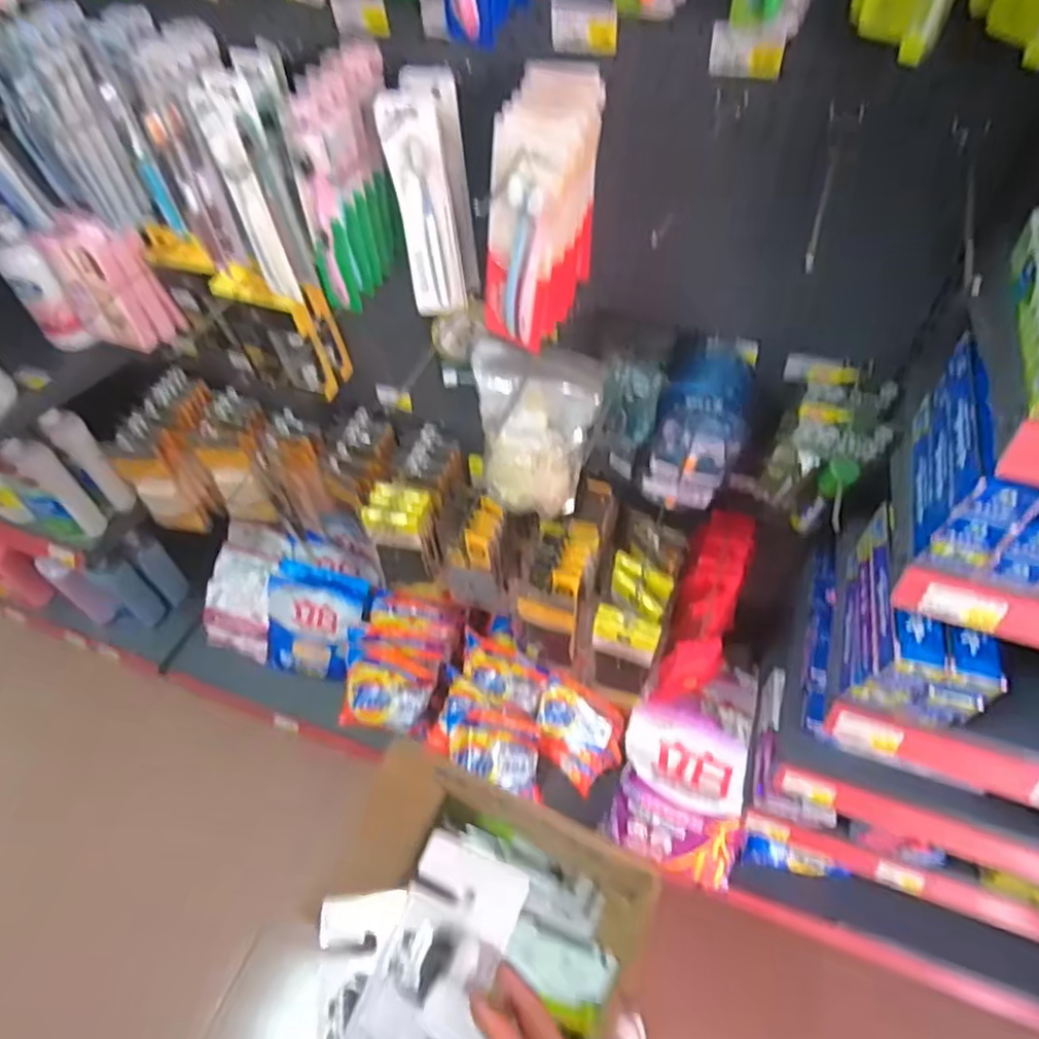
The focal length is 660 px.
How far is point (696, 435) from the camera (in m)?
0.749
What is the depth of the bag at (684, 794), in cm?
117.0
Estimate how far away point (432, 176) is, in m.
0.674
